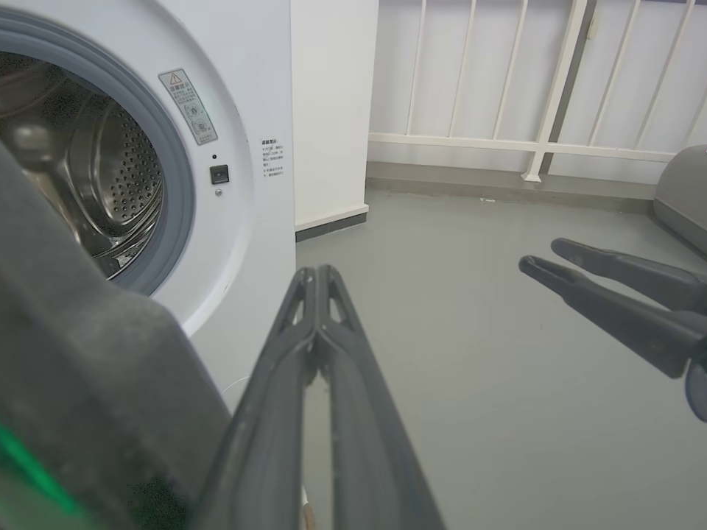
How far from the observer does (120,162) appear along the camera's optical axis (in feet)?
2.230

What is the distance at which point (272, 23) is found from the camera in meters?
0.378

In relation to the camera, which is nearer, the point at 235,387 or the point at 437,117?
the point at 235,387

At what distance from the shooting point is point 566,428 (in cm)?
72.5

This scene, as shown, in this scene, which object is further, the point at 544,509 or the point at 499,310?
the point at 499,310

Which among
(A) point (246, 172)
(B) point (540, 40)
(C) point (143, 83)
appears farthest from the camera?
(B) point (540, 40)

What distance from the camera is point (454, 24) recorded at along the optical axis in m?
1.608

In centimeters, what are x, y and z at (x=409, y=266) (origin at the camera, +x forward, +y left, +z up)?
(119.5, -17.5, -0.6)

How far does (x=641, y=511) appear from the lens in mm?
602

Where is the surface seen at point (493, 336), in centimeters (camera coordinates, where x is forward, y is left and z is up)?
(93.3, -34.2, -17.8)

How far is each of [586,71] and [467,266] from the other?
122.2 cm

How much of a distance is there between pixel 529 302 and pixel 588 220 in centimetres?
80.6

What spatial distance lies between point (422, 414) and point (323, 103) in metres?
0.915

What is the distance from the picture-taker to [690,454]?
690 mm

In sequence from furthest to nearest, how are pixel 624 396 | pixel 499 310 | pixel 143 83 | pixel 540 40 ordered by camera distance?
1. pixel 540 40
2. pixel 499 310
3. pixel 624 396
4. pixel 143 83

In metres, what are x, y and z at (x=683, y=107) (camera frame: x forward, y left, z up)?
(1.694, -1.516, 0.726)

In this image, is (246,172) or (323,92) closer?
(246,172)

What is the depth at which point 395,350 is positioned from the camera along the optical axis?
2.872ft

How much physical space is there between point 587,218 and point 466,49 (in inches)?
36.29

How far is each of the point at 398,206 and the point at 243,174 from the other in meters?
1.225

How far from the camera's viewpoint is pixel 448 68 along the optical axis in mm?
1708

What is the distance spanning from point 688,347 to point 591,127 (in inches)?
81.13

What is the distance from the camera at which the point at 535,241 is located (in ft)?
4.531
